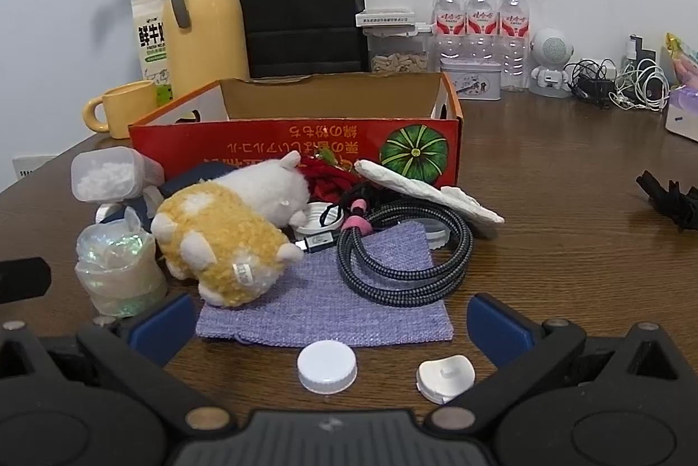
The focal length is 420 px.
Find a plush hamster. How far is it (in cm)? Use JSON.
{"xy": [211, 238], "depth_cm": 21.0}
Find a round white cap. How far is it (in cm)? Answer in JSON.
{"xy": [326, 363], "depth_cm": 19.3}
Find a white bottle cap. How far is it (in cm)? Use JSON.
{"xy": [445, 378], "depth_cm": 17.7}
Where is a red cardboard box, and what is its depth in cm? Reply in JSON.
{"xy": [402, 122], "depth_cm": 33.5}
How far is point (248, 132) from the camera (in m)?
0.364
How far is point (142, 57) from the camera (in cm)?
70.5
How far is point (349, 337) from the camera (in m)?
0.213
